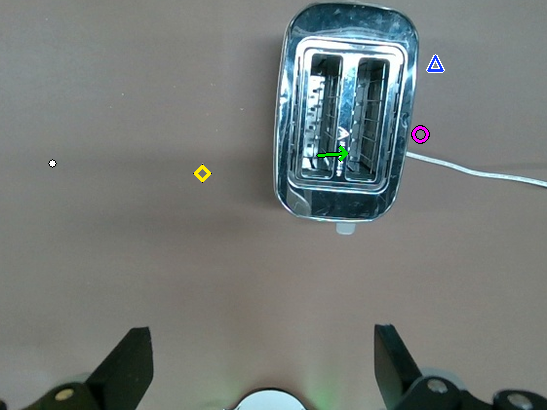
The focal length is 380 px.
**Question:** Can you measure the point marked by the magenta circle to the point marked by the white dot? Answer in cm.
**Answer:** 60.8

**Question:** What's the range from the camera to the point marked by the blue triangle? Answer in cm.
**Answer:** 57.1

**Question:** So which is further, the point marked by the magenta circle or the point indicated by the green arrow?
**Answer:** point marked by the magenta circle

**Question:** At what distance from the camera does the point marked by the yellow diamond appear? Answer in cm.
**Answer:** 63.2

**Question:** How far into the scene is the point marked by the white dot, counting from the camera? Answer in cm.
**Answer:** 63.3

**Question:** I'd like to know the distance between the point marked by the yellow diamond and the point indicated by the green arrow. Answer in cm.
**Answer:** 28.3

